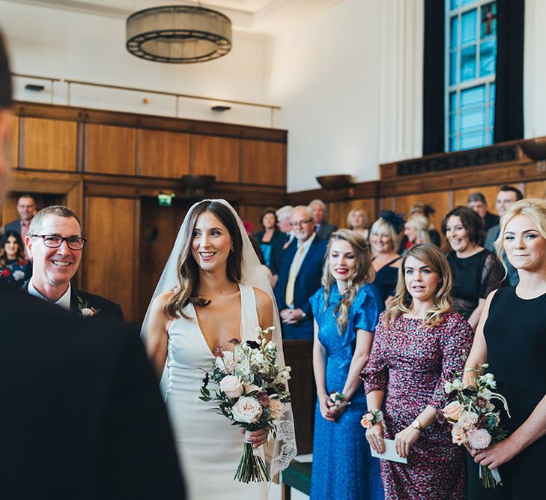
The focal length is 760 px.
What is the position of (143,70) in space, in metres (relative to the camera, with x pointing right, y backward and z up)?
(-2.57, -15.08, 3.57)

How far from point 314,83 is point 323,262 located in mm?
8259

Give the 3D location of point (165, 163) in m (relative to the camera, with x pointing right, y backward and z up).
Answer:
(-2.06, -14.54, 1.65)

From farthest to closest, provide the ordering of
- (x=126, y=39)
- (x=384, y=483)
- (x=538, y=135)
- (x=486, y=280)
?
(x=126, y=39) > (x=538, y=135) > (x=486, y=280) > (x=384, y=483)

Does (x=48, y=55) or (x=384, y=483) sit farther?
(x=48, y=55)

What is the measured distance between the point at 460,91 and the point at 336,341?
8.48m

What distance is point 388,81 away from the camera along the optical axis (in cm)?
1289

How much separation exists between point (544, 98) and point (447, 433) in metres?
7.30

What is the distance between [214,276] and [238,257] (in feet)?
0.56

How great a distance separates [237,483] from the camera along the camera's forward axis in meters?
3.66

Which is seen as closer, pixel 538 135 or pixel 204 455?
pixel 204 455

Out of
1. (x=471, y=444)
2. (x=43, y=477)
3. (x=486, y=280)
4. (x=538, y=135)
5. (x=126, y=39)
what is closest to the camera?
(x=43, y=477)

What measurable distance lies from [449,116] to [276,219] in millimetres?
4221

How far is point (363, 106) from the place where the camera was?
44.5 ft

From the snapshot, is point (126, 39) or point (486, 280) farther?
point (126, 39)

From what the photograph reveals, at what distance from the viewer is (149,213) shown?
15.0 m

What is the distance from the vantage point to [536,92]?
33.7 ft

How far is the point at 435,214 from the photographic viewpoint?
38.4 ft

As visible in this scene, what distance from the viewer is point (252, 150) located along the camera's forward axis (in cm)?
1541

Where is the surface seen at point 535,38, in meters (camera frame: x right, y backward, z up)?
(3.56, -10.32, 2.87)

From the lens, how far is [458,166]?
11.3 metres

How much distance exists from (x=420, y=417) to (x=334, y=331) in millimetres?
960

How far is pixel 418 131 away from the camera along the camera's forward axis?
12.7 m
